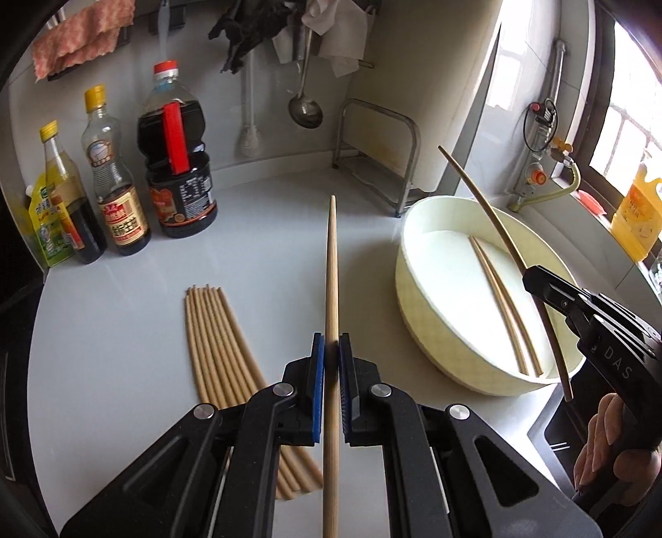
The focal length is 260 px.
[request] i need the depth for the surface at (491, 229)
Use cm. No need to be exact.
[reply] 35 centimeters
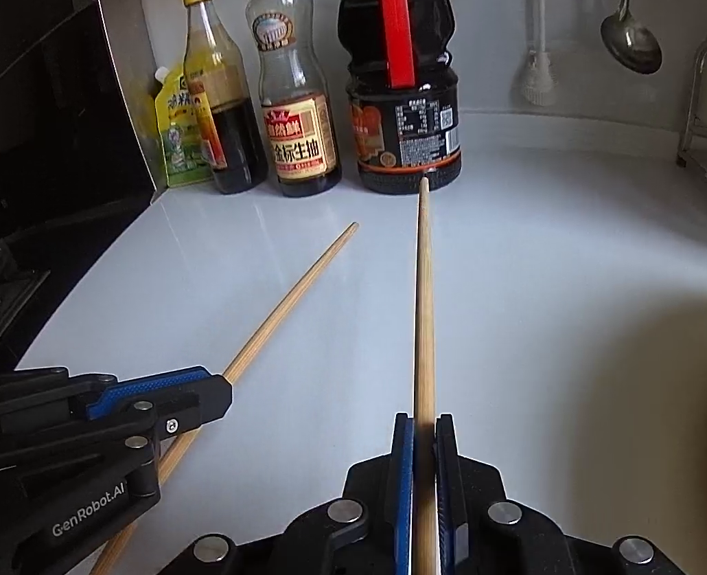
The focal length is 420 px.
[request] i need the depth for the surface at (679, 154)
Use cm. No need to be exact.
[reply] 37 centimeters
